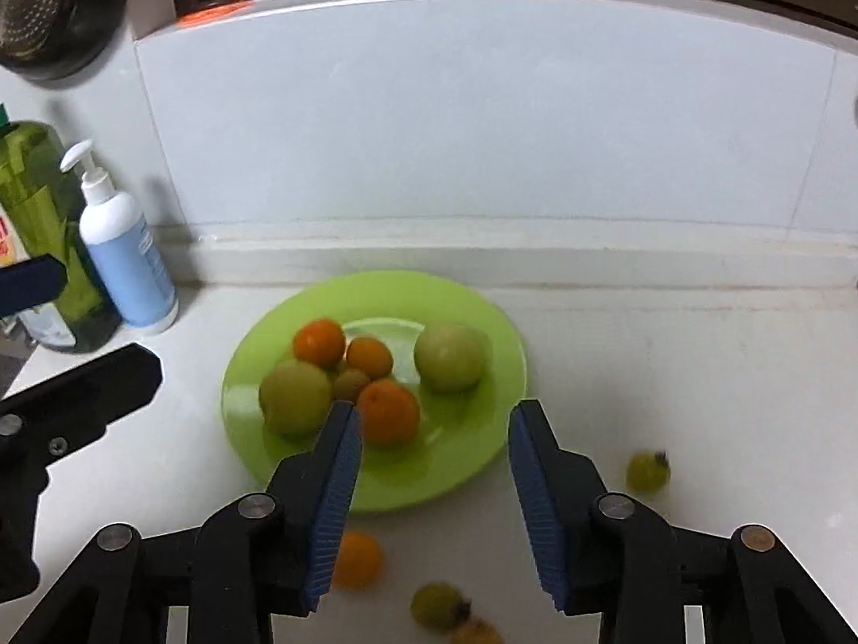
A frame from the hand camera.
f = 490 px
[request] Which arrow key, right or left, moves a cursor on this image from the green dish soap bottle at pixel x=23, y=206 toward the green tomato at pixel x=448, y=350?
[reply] right
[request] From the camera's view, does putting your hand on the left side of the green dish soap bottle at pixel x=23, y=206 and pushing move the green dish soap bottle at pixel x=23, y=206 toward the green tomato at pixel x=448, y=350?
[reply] yes
